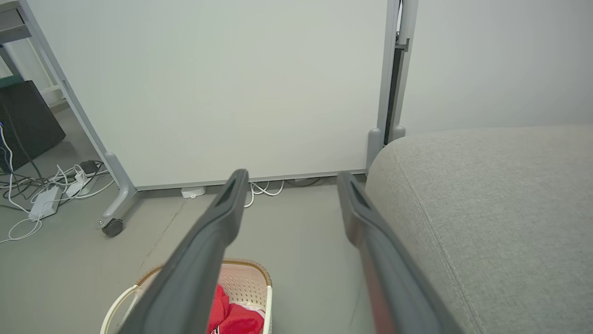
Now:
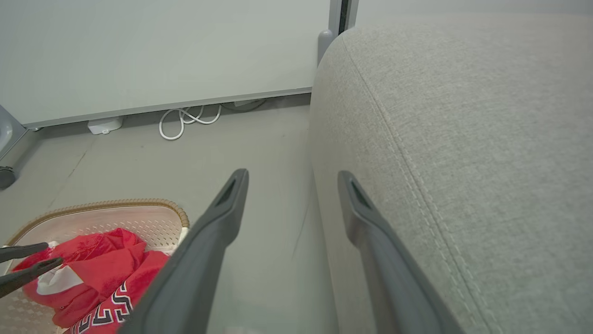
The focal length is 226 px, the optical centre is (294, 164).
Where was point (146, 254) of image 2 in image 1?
[231, 306]
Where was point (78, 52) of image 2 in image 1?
[191, 141]
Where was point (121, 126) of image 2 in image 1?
[205, 193]
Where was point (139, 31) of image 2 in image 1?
[236, 129]
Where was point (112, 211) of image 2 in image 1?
hidden
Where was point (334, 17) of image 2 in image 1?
[382, 118]
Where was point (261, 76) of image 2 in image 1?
[320, 161]
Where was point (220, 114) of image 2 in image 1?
[283, 188]
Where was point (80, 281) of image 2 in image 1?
hidden
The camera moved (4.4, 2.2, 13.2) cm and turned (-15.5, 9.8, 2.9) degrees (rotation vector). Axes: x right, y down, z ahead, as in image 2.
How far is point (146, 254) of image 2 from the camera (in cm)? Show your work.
Match in image 1: (231, 306)
Lens distortion: small
With the camera's turn undone = (231, 306) rotated by (15.5, -9.8, -2.9) degrees = (203, 240)
Parallax in x = 203 - 146 = 57 px
Pixels from centre = 203 - 294 = -91 px
Depth = (focal length * move right - pixels from centre * move ahead) / parallax = (226 * 4.4 - (-91) * 13.2) / 57 = (994.4 - (-1201.2)) / 57 = 2195.6 / 57 = 38.5 cm
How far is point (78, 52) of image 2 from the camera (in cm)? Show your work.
Match in image 1: (191, 141)
Lens distortion: too large to triangulate
Depth by eye ≈ 52.9 cm
